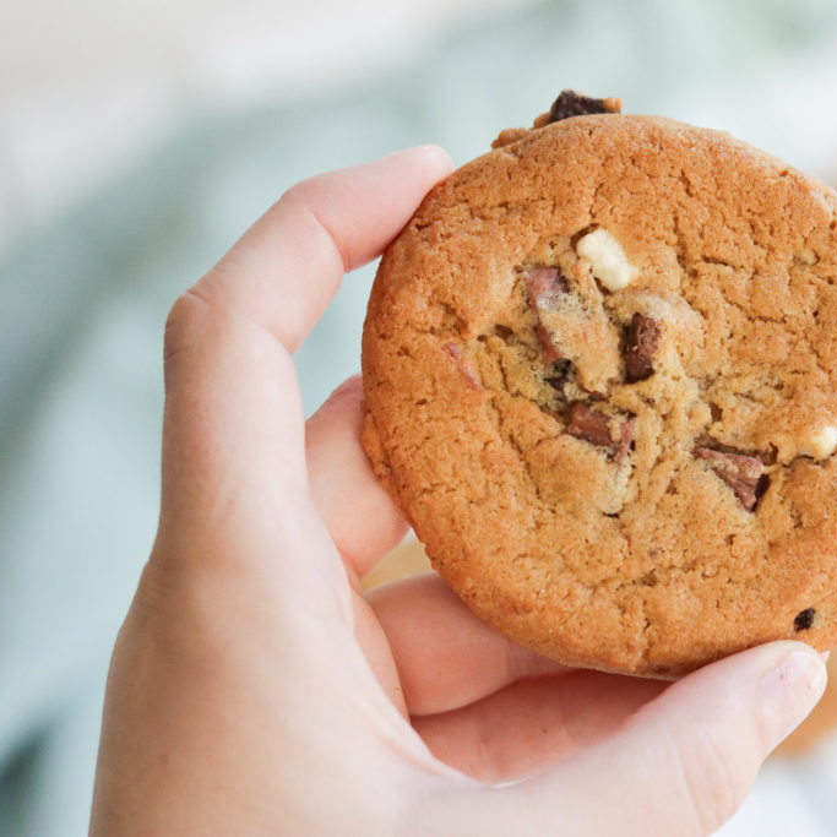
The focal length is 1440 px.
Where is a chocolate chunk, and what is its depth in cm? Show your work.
Position in the image: (544, 302)
Edge pixels: (543, 267), (549, 362)
Span in pixels = √((549 − 543)² + (362 − 267)²) = 95 px
Real span ≈ 1.4 cm
Distance from the camera = focal length × real span / span in pixels = 1440 × 1.4 / 95 = 21.2 cm
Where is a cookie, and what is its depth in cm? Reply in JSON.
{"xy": [655, 395], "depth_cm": 20.6}
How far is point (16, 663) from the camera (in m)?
0.273
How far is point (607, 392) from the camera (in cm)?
20.8
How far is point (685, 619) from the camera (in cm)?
20.4
